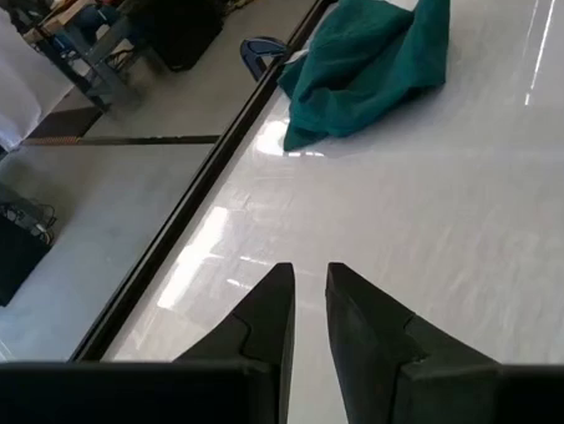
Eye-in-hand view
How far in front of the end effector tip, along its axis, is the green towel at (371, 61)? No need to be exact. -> about 40 cm
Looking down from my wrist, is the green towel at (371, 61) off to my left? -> no
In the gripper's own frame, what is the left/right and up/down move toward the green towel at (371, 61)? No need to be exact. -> right by 10 cm and up by 6 cm
